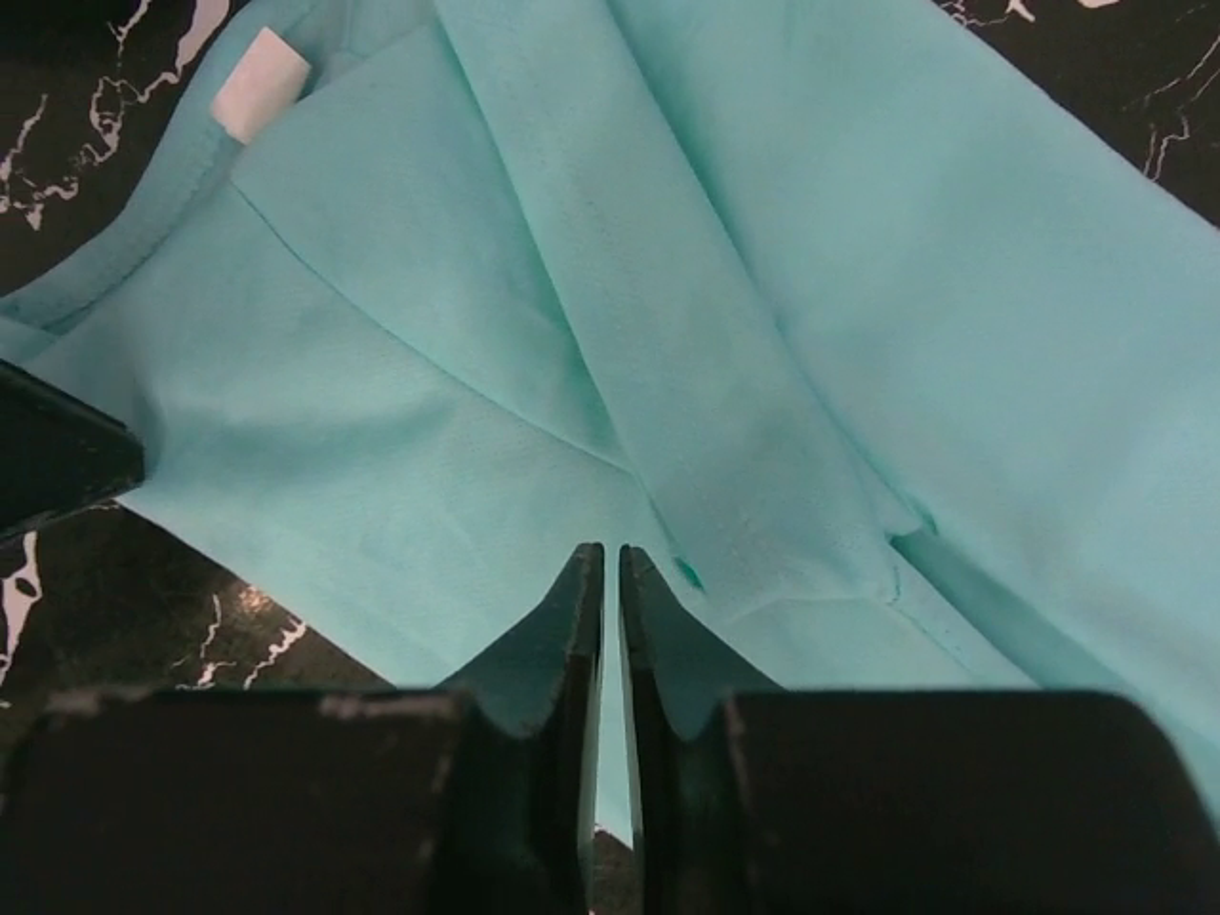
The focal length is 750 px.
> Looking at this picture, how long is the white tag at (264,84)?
1.0 inches
